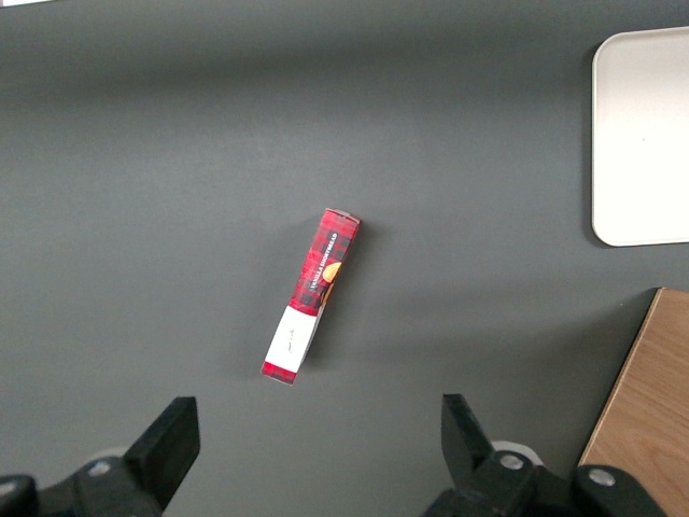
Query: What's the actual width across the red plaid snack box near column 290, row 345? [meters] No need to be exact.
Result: approx. 0.04 metres
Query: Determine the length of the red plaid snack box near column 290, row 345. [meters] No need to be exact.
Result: approx. 0.22 metres
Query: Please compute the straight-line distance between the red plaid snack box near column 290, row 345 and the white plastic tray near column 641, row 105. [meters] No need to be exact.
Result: approx. 0.53 metres
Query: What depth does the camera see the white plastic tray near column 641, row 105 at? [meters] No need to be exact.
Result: approx. 0.52 metres
